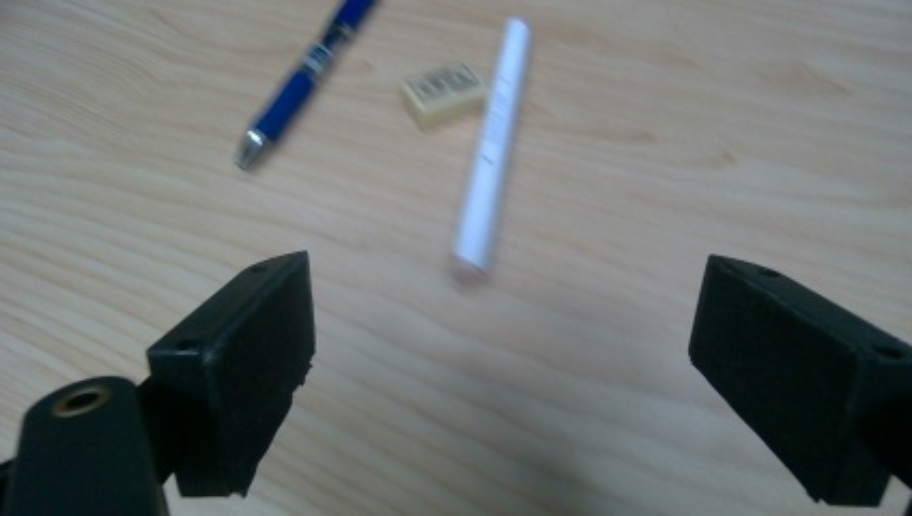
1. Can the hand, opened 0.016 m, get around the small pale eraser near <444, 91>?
No.
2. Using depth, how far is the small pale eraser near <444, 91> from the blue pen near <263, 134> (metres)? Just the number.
0.077
